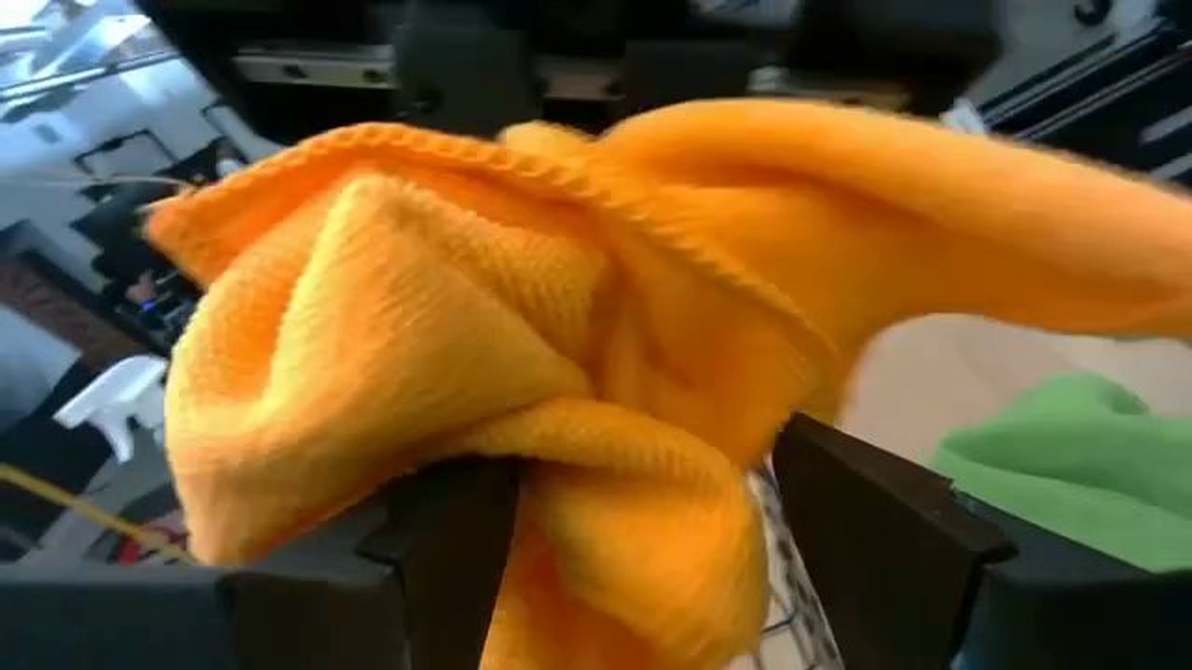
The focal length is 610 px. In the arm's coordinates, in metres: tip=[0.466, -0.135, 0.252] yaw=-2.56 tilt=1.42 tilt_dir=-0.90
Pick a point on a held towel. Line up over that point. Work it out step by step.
Held towel: at (557, 373)
Spot straight below the gripper: (656, 445)
Error right in the picture ≈ -0.003 m
Error up in the picture ≈ -0.011 m (measured in the arm's xy plane; from this camera angle, the point appears above the landing spot)
Picture right, in the arm's axes = (cos(yaw), sin(yaw)) = (cos(-2.56), sin(-2.56)) = (-0.836, -0.549)
Picture up, in the arm's axes = (-sin(yaw), cos(yaw)) = (0.549, -0.836)
Move = error right × picture right + error up × picture up = -0.003 × (-0.836, -0.549) + (-0.011) × (0.549, -0.836) = (-0.004, 0.011) m
New position = tip + move = (0.466, -0.135) + (-0.004, 0.011) = (0.462, -0.124) m
Length of the move = √((-0.004)² + 0.011²) = 0.012 m
Lined up before moving (within 0.02 m)? 0.012 < 0.02, so yes
